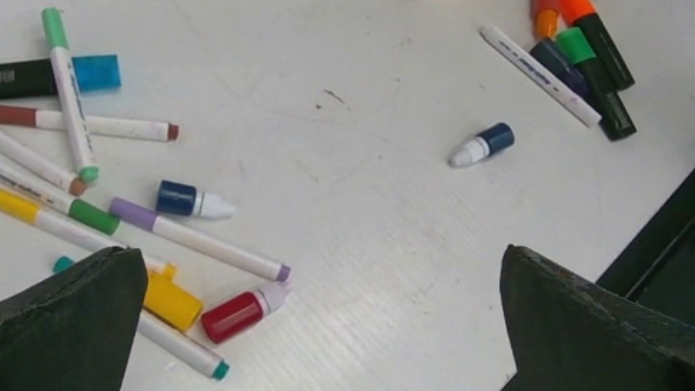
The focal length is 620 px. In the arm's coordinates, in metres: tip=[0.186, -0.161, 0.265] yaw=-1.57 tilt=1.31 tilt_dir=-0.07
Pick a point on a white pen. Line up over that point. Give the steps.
White pen: at (507, 49)
Spot straight below the gripper: (215, 382)
Error right in the image ≈ 0.223 m
Error up in the image ≈ 0.276 m
Image right, in the arm's axes = (cos(yaw), sin(yaw)) = (cos(-1.57), sin(-1.57)) = (0.001, -1.000)
Image up, in the arm's axes = (-sin(yaw), cos(yaw)) = (1.000, 0.001)
Move = error right × image right + error up × image up = 0.223 × (0.001, -1.000) + 0.276 × (1.000, 0.001) = (0.276, -0.223) m
New position = tip + move = (0.186, -0.161) + (0.276, -0.223) = (0.462, -0.384) m
Distance to move = √(0.276² + (-0.223)²) = 0.355 m
Already lined up (within 0.02 m)? 0.355 ≥ 0.02, so no
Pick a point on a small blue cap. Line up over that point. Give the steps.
Small blue cap: at (96, 67)
Spot straight below the gripper: (215, 382)
Error right in the image ≈ -0.098 m
Error up in the image ≈ 0.202 m
Image right, in the arm's axes = (cos(yaw), sin(yaw)) = (cos(-1.57), sin(-1.57)) = (0.001, -1.000)
Image up, in the arm's axes = (-sin(yaw), cos(yaw)) = (1.000, 0.001)
Move = error right × image right + error up × image up = -0.098 × (0.001, -1.000) + 0.202 × (1.000, 0.001) = (0.202, 0.098) m
New position = tip + move = (0.186, -0.161) + (0.202, 0.098) = (0.388, -0.063) m
Distance to move = √(0.202² + 0.098²) = 0.225 m
Already lined up (within 0.02 m)? 0.225 ≥ 0.02, so no
